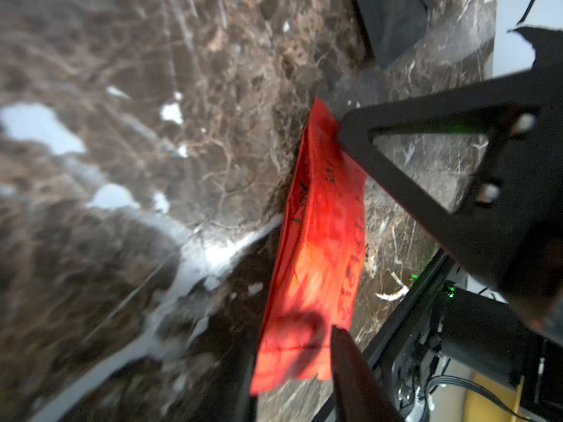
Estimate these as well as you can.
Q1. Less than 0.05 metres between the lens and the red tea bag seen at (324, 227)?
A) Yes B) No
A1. B)

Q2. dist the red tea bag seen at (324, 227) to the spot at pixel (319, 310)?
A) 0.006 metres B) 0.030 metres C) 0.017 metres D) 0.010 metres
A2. B)

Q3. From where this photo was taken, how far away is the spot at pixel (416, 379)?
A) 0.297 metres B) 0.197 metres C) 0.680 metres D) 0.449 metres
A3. B)

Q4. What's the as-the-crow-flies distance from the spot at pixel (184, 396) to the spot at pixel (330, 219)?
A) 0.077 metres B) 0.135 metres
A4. A)

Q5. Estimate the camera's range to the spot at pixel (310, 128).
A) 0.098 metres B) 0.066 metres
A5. A)

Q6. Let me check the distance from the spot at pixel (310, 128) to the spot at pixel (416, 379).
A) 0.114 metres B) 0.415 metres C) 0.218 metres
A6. C)

